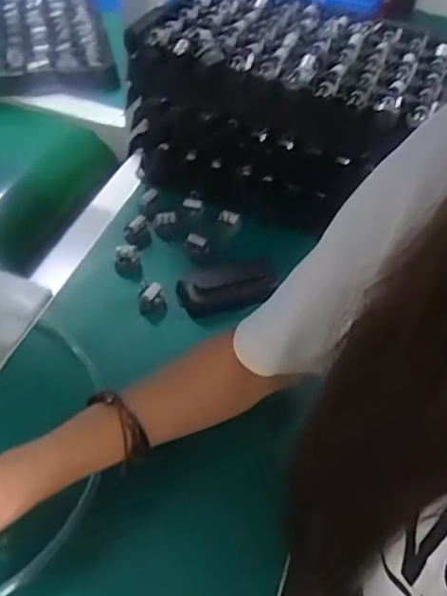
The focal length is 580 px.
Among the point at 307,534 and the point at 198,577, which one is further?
the point at 198,577

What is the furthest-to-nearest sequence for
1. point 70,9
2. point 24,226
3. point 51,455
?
point 70,9, point 24,226, point 51,455

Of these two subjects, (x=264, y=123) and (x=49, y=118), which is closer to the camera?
(x=264, y=123)

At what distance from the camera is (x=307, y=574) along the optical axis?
37.4 centimetres

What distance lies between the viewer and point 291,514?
1.274ft

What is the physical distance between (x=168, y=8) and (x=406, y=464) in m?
0.575

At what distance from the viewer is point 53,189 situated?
31.83 inches

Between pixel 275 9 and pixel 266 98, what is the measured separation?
173mm

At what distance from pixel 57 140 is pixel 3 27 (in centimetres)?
26.9

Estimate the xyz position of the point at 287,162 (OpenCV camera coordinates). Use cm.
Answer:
(7.2, -15.2, 65.2)

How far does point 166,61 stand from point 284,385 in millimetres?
364

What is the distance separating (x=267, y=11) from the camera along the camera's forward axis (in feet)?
2.279

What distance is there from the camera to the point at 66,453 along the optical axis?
0.405m

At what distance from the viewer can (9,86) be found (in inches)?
33.47

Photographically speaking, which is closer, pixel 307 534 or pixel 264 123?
pixel 307 534

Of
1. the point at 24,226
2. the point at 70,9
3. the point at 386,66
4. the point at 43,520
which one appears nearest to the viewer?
the point at 43,520

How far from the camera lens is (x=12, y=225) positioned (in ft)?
2.618

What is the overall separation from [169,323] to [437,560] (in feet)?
1.220

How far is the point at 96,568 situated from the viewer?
42.3 centimetres

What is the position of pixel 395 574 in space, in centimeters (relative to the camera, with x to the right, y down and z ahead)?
(9.2, 14.7, 31.2)

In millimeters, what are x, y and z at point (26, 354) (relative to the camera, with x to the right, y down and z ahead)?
(-182, 52, 538)

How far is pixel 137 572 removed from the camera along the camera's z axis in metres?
0.426

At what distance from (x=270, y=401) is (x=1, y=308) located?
0.288m
